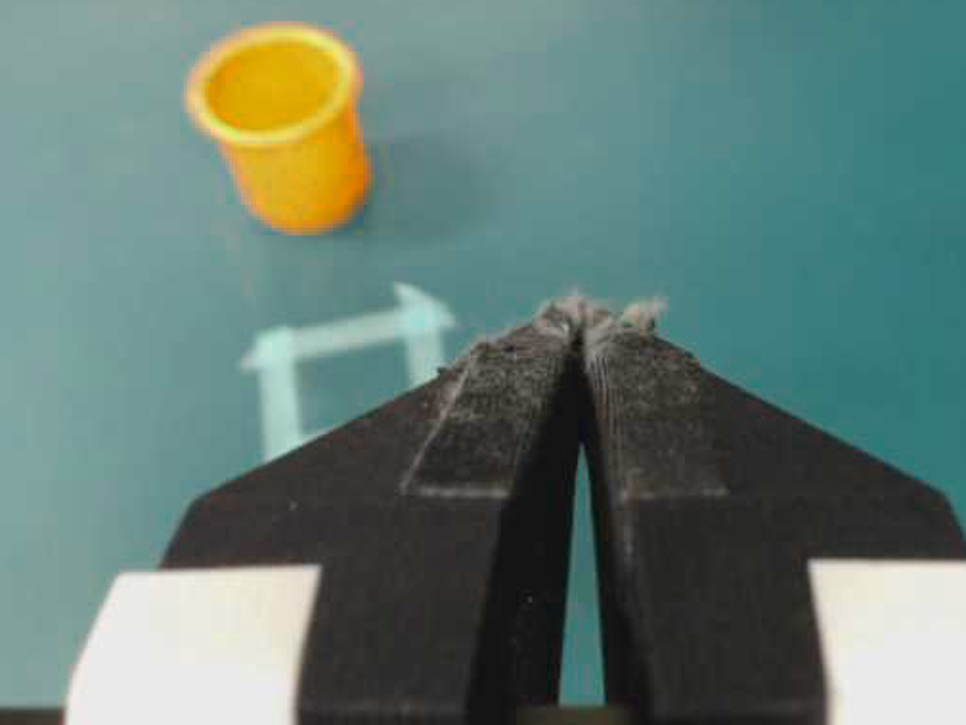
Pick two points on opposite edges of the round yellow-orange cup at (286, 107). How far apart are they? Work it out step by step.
True size: about 8.2 cm
Opposite edges: (240, 31), (351, 214)
Apparent size = sqrt((351 - 240)^2 + (214 - 31)^2) = 214 px
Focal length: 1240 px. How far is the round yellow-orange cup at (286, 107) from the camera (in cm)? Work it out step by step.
Distance = focal length * true size / apparent size = 1240 * 8.2 / 214 = 47.5 cm
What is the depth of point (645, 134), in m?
0.523
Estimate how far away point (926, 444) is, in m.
0.439
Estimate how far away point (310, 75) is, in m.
0.474
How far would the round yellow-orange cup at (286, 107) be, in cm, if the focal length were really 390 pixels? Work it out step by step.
Distance = focal length * true size / apparent size = 390 * 8.2 / 214 = 14.9 cm
